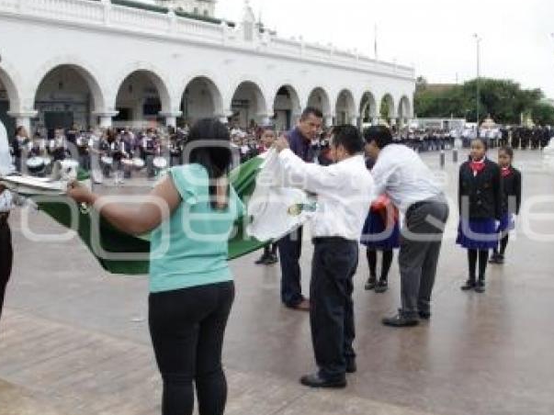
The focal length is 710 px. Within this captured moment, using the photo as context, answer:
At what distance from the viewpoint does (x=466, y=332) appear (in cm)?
619

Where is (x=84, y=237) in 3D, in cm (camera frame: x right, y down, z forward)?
(-107, 17, 399)

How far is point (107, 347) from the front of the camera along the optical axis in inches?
222

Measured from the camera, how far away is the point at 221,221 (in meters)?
3.38

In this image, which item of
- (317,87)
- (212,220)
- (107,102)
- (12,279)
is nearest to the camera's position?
(212,220)

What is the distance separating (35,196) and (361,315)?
3922 mm

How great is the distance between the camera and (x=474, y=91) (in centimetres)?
7480

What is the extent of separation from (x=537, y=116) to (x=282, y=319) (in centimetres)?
7717

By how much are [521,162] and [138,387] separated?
91.7 feet

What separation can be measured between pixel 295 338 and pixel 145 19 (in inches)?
858

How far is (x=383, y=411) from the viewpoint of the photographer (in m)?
4.46

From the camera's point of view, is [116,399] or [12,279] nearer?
[116,399]

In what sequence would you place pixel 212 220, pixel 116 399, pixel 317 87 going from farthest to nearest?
pixel 317 87 → pixel 116 399 → pixel 212 220

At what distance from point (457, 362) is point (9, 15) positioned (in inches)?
747

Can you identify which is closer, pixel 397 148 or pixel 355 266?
pixel 355 266

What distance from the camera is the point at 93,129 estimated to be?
23251 mm

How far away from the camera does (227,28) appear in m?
29.7

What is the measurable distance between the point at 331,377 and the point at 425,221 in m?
1.99

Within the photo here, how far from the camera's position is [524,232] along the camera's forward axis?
11551mm

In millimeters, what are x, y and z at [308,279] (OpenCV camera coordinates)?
(363, 836, 8304)

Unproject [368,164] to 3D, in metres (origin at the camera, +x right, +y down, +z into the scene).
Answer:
(1.05, -0.49, 8.11)

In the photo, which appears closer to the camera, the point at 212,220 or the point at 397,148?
the point at 212,220

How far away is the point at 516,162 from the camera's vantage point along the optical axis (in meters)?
30.9
